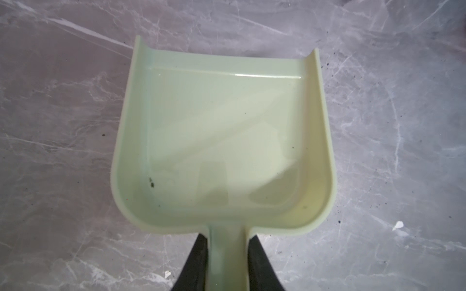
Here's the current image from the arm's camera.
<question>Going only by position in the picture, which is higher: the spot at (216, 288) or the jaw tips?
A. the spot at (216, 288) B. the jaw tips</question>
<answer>B. the jaw tips</answer>
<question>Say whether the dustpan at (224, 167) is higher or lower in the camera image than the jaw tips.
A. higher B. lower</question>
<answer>A. higher</answer>
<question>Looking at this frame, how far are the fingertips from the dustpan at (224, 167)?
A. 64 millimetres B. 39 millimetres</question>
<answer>B. 39 millimetres</answer>
